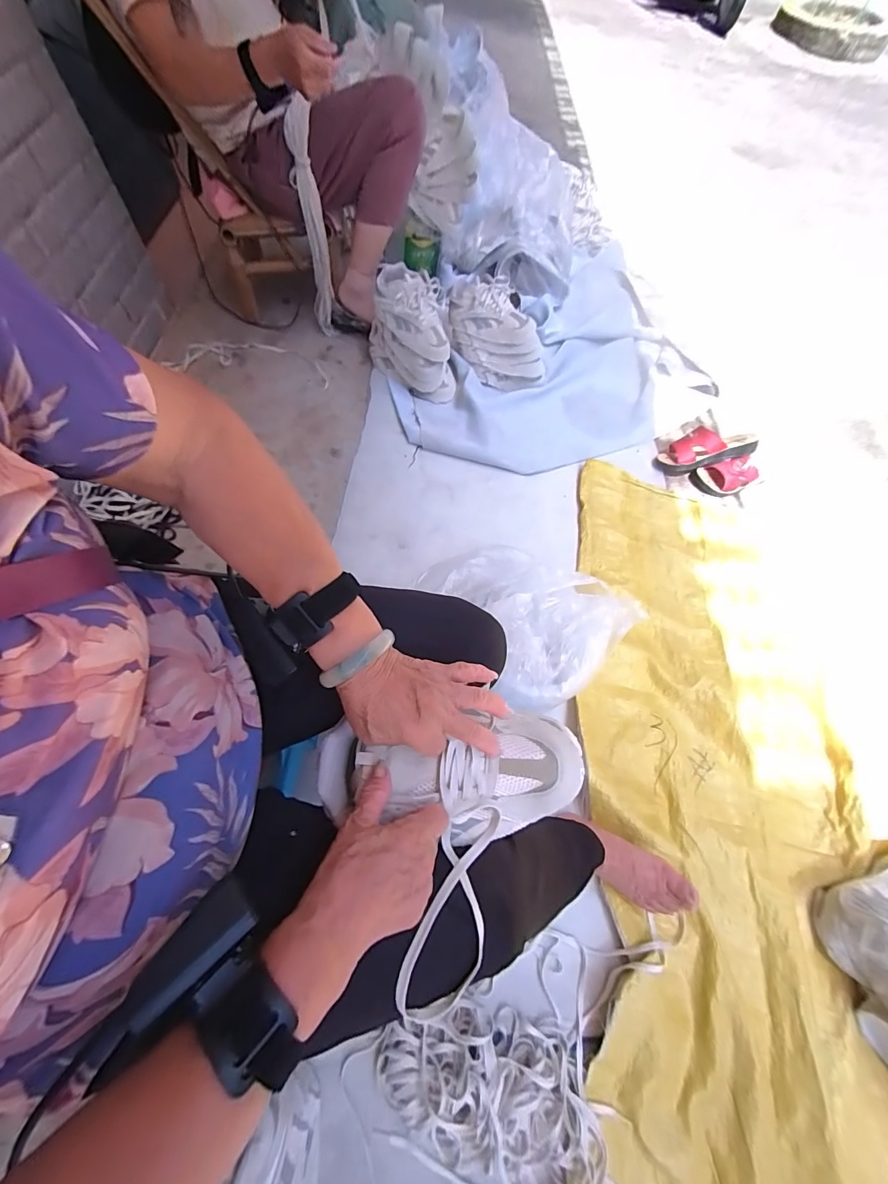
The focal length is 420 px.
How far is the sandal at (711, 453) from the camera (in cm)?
108.7
